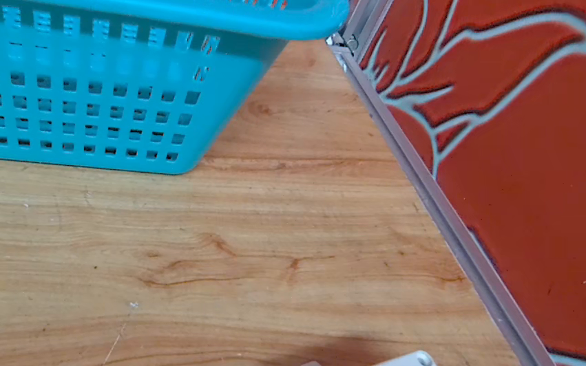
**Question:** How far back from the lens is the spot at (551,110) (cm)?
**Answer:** 35.6 cm

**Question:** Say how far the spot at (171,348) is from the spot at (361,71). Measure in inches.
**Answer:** 15.9 in

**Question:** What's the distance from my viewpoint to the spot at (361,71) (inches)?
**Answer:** 21.0 in

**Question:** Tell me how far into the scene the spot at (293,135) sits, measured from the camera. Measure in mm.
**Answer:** 329 mm

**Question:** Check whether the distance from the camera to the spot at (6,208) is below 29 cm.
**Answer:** Yes

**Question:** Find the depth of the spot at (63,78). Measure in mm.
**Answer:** 181 mm

